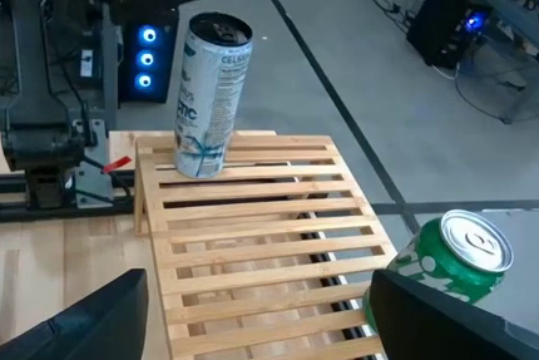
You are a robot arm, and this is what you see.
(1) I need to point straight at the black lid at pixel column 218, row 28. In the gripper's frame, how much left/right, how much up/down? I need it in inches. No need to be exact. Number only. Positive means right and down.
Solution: (-1, -3)
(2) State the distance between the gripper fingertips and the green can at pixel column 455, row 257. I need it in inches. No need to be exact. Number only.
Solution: 9
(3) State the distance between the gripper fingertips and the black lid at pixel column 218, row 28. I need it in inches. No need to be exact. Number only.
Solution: 12
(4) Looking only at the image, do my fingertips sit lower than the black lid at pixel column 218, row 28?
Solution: yes
